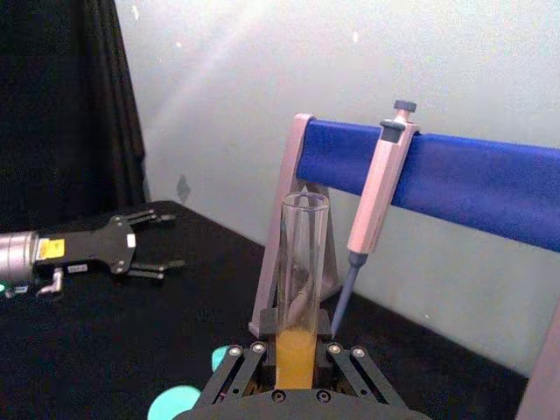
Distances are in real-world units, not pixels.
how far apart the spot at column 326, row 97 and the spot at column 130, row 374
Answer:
About 43 centimeters.
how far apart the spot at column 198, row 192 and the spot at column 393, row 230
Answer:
About 50 centimeters.
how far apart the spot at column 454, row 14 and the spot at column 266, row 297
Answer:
About 37 centimeters.
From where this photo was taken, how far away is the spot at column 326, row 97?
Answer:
Around 49 centimeters.
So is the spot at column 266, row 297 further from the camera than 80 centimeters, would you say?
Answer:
nope
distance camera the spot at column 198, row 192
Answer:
It's about 82 centimeters away.
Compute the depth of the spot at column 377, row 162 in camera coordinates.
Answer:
29 centimeters from the camera.
